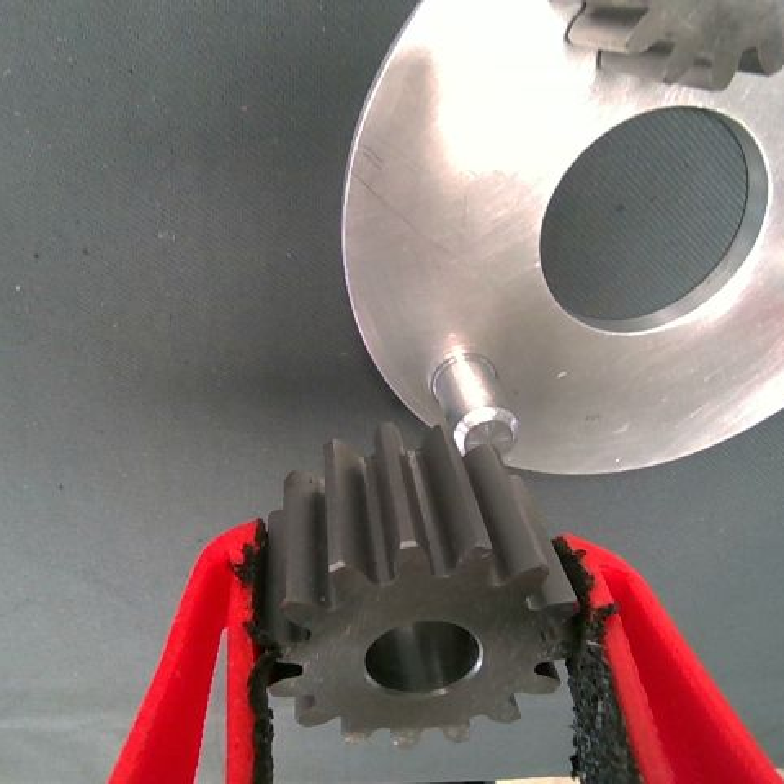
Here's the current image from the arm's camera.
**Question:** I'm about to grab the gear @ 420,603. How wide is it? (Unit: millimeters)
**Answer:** 39 millimeters

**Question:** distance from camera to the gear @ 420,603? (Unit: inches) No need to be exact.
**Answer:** 3 inches

